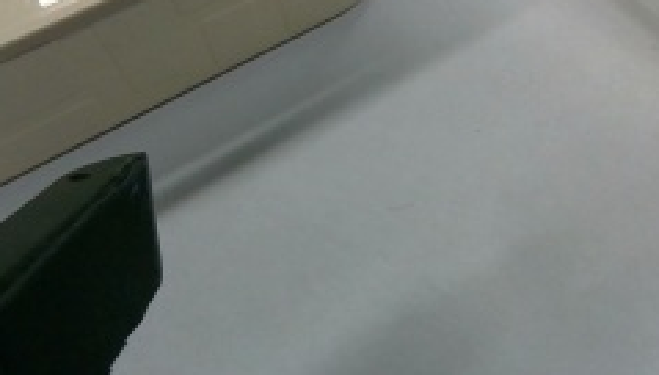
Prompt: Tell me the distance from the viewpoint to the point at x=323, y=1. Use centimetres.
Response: Approx. 18.2 cm.

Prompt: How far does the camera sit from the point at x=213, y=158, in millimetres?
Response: Approx. 174 mm.

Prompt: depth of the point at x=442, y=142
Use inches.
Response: Approx. 6.6 in.

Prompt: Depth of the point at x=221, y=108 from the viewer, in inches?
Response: Approx. 7.2 in.

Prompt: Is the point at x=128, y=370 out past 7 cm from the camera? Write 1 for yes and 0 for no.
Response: 1

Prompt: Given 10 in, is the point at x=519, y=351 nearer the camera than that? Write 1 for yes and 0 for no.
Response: 1

